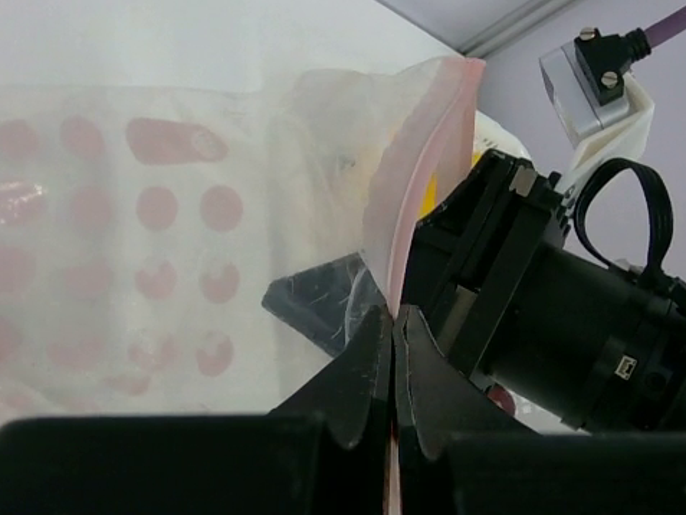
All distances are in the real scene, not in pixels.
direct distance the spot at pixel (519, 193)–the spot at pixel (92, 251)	280 mm
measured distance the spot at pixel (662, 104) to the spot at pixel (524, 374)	620 mm
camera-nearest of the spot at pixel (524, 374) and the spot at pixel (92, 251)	the spot at pixel (524, 374)
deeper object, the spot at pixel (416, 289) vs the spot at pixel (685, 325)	the spot at pixel (416, 289)
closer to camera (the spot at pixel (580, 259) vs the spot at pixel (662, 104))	the spot at pixel (580, 259)
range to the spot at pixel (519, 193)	190 mm
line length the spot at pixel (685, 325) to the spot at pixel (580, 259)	41 mm
